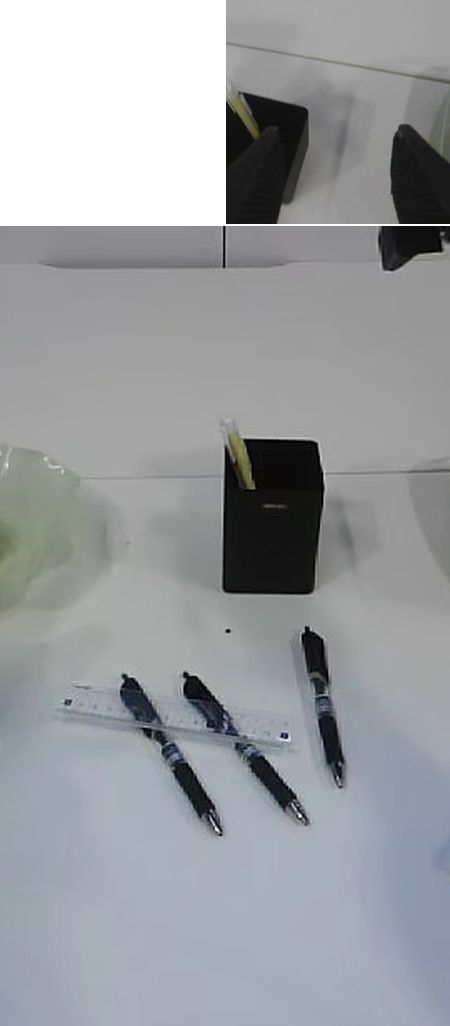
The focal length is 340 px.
### Which horizontal and vertical shift centers the end effector on the black pen holder at (227, 142) in millimetres? No need to be exact. Don't use digits.
Left: ninety-six millimetres, down: one hundred twenty-two millimetres

### Looking down the gripper's axis, how far ahead of the tips is the black pen holder at (227, 142) in millimetres? No need to be exact. Don't use digits.
One hundred fifty-eight millimetres

